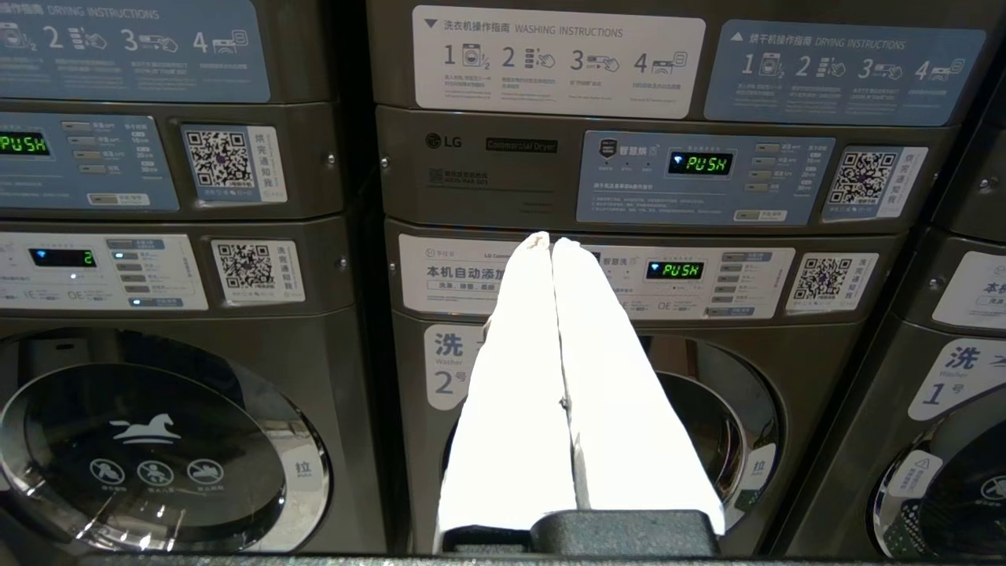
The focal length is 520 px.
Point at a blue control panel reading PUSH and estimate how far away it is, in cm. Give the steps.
Position in the image: (686, 179)
Edges: (580, 176), (820, 183)
Apparent span = sqrt((820 - 580)^2 + (183 - 176)^2) = 240 px
Physical span: about 27.9 cm
Distance from the camera = focal length * physical span / apparent span = 520 * 27.9 / 240 = 60.5 cm
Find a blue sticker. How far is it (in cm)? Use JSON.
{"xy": [802, 73], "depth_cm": 52.5}
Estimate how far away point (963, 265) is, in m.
0.651
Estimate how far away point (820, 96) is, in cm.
53.7
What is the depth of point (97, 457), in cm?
78.9
